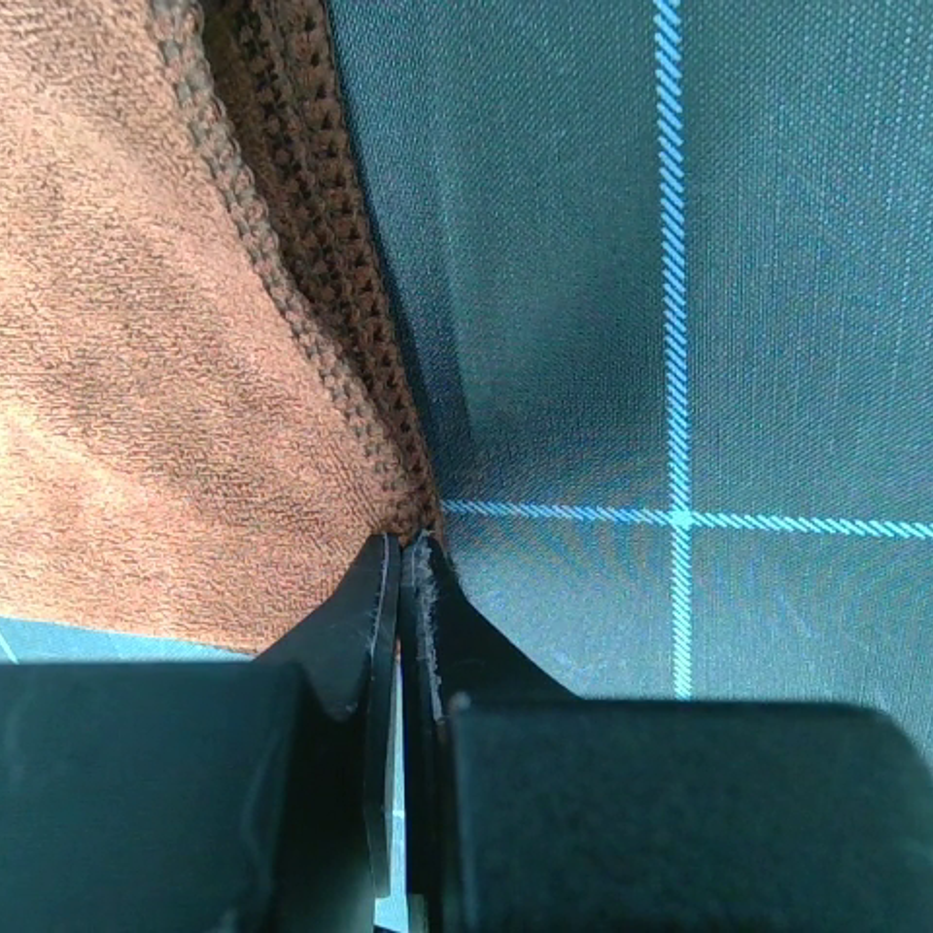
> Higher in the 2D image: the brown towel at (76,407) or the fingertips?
the brown towel at (76,407)
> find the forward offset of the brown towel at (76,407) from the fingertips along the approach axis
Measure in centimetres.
2.0 centimetres
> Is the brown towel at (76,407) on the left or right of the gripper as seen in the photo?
left
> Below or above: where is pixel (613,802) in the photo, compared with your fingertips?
below
